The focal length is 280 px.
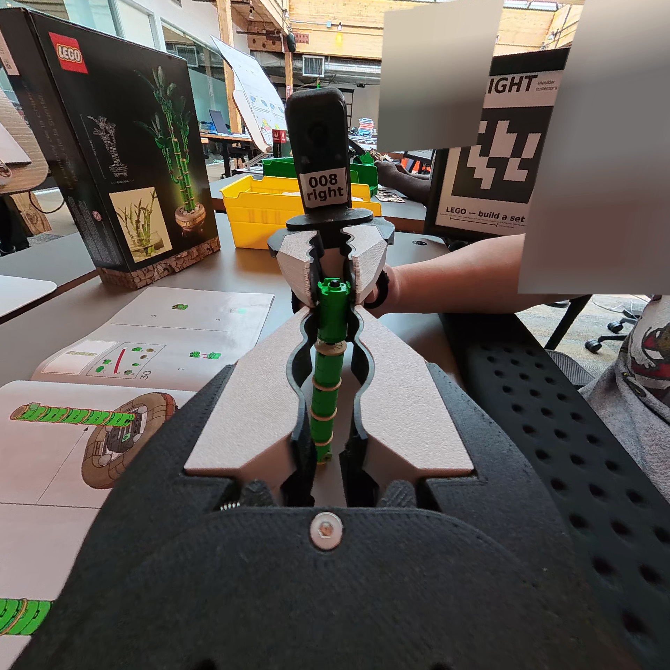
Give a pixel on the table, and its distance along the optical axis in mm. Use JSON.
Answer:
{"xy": [246, 268], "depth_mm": 475}

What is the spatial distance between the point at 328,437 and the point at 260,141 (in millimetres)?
1355

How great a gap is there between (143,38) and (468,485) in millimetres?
7557

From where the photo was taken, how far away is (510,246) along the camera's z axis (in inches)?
12.93

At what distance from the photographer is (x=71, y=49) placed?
26.8 cm

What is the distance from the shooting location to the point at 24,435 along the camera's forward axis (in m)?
0.20

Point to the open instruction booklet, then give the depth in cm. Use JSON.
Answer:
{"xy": [152, 348], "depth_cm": 29.0}

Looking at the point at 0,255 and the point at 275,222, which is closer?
the point at 275,222

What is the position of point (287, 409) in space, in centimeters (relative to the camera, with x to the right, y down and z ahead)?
(-1.3, 2.1, 7.9)

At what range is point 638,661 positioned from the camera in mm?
121

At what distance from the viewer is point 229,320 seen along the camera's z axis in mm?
345

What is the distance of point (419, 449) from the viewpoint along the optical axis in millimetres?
68

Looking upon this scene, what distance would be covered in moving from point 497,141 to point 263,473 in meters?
0.70

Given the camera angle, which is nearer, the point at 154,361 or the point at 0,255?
the point at 154,361

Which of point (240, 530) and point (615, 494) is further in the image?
point (615, 494)

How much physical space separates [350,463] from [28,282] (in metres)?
0.49

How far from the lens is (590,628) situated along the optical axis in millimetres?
42

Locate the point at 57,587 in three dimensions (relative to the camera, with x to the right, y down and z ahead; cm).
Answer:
(-13.8, 12.6, 14.0)

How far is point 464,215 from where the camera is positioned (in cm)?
63.2
